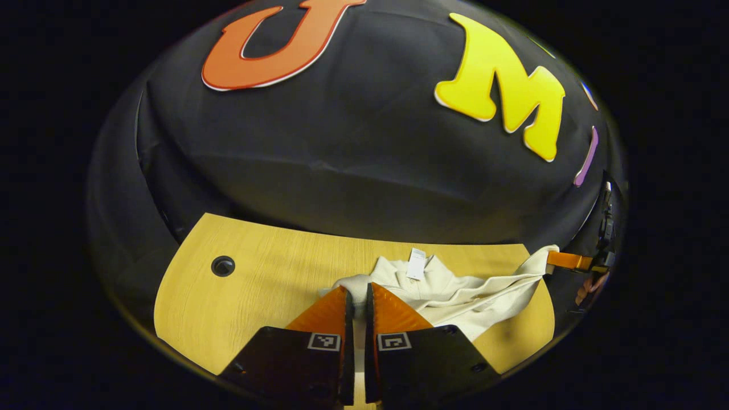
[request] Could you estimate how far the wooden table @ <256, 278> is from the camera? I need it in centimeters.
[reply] about 26.8 cm
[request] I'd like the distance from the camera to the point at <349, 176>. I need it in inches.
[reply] about 12.0 in
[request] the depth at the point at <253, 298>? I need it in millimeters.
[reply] about 235 mm
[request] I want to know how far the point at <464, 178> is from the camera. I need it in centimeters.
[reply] about 30.3 cm
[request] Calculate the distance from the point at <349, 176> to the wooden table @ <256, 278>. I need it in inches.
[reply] about 10.7 in
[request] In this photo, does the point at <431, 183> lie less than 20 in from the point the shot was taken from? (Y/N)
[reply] Y
